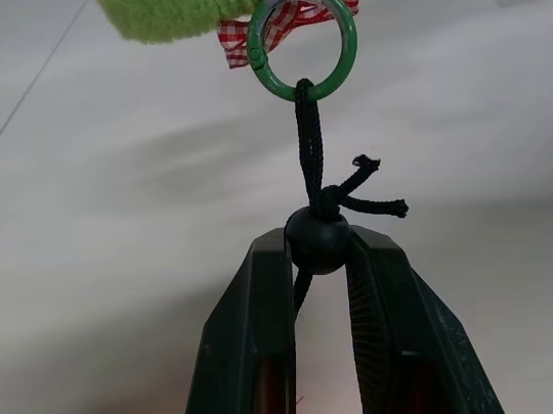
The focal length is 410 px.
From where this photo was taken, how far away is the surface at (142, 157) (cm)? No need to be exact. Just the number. 20
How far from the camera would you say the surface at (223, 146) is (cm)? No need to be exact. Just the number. 20
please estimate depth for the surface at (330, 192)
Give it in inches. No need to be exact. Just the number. 4
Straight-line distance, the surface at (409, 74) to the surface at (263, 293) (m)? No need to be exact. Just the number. 0.18
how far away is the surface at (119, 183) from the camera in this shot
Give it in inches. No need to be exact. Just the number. 8
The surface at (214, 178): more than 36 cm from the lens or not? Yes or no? No
